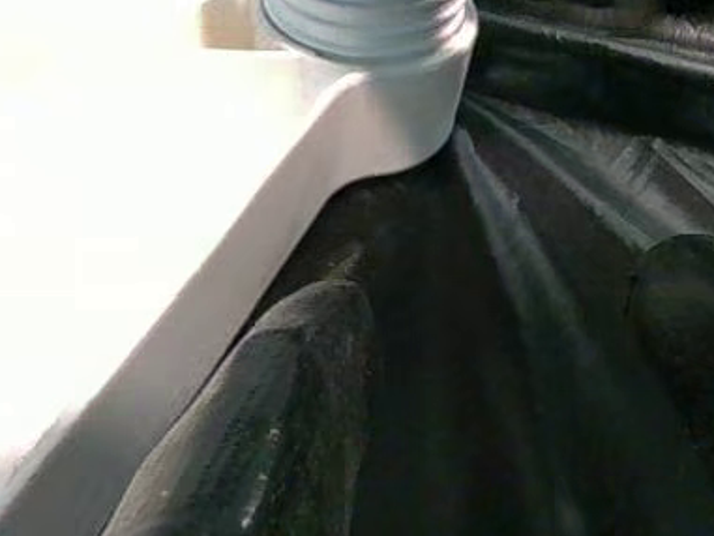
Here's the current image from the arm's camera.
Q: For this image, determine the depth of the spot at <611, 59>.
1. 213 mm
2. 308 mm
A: 1
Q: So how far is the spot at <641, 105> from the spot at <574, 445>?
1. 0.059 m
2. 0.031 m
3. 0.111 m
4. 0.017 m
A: 3
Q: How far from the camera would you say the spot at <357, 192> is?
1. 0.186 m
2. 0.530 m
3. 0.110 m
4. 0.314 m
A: 1
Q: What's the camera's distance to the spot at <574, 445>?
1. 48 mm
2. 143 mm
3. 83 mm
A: 2
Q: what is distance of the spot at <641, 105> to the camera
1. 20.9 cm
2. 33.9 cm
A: 1
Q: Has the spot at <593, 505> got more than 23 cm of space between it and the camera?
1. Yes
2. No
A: 2
